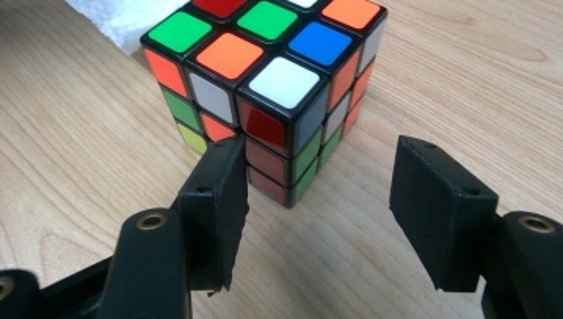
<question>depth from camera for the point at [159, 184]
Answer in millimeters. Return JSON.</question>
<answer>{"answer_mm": 137}</answer>
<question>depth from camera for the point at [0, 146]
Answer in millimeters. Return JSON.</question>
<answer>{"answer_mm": 147}</answer>
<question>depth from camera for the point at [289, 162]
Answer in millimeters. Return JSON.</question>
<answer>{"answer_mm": 88}</answer>
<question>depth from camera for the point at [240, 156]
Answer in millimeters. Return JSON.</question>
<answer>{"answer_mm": 86}</answer>
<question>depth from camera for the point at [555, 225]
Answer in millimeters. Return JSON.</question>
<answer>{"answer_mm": 64}</answer>
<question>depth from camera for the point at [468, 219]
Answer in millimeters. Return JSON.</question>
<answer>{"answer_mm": 69}</answer>
